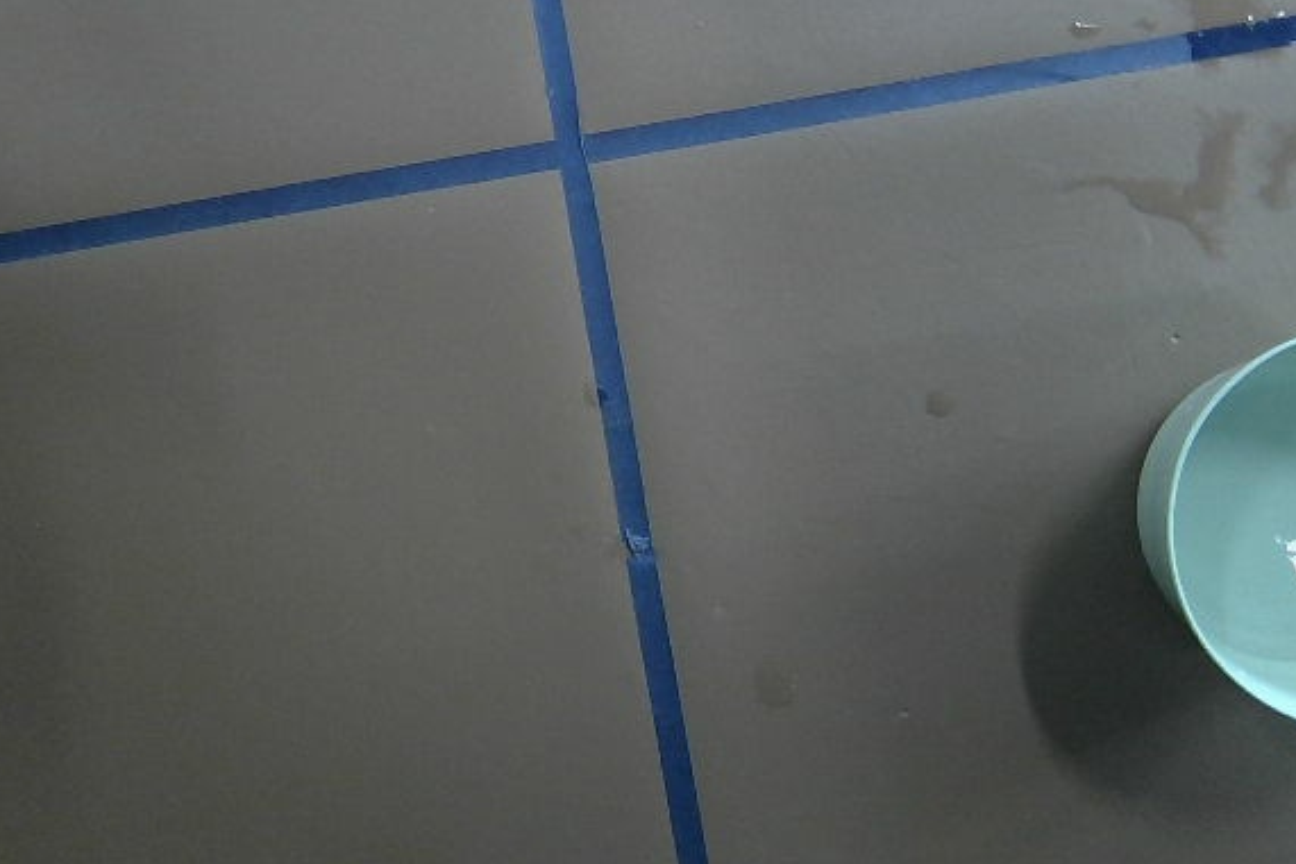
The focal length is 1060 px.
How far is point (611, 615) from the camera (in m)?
0.347
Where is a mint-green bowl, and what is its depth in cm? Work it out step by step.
Position in the image: (1260, 470)
Endpoints: (1258, 357), (1258, 697)
Size in pixels = 697 - 357 = 340 px
Real size: about 10.8 cm
Depth = focal length * real size / size in pixels = 1060 * 10.8 / 340 = 33.7 cm
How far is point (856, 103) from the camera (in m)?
0.354
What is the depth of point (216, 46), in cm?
35.3
